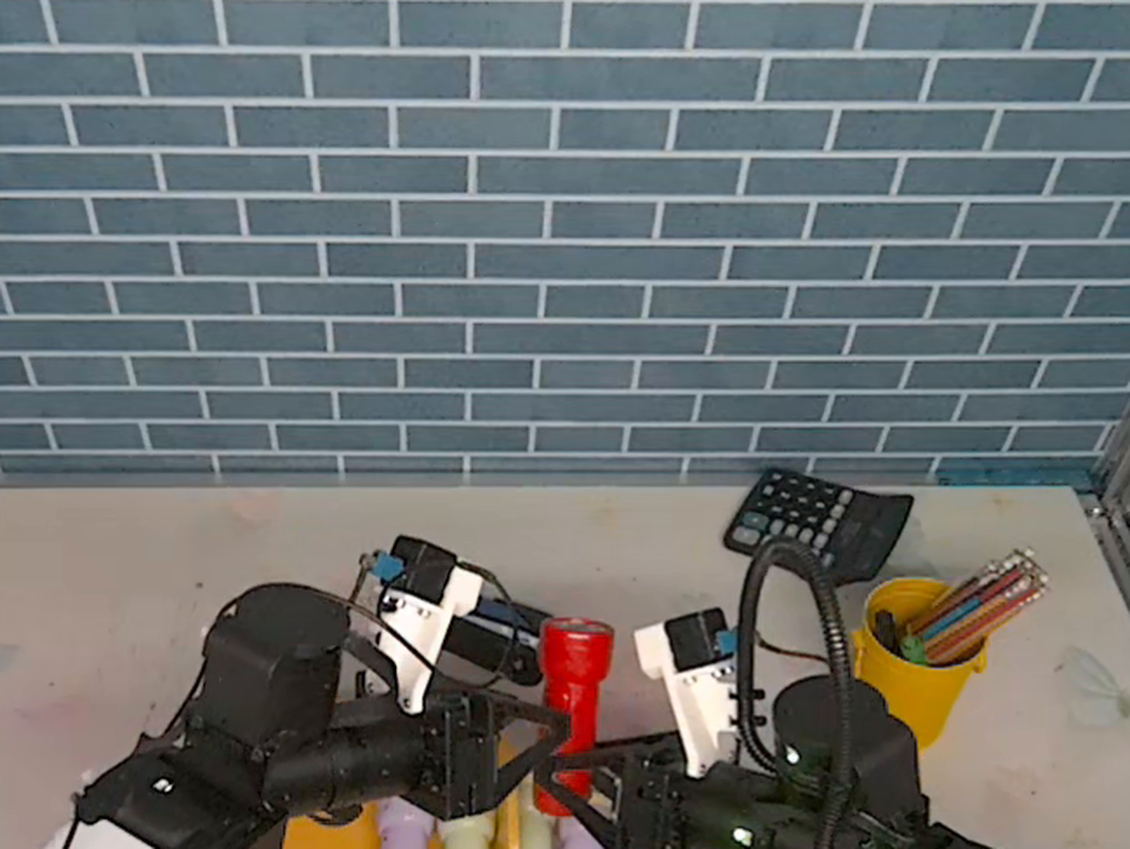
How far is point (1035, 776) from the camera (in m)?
1.035
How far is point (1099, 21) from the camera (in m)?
0.937
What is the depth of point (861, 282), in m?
1.110
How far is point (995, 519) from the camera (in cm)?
123.6
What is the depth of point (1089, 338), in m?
1.152
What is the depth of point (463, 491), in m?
1.272
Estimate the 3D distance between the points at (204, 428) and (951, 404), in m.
0.719
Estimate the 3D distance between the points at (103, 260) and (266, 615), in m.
0.590
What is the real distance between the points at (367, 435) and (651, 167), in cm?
38.2
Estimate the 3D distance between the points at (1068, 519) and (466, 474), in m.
0.587
